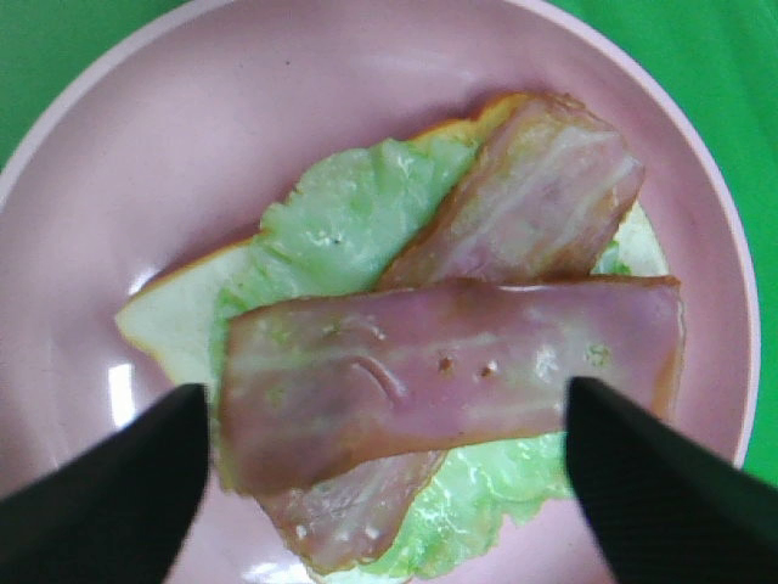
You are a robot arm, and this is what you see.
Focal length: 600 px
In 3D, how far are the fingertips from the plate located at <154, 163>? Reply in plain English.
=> Straight-line range from the fingertips to the plate located at <154, 163>: 94 mm.
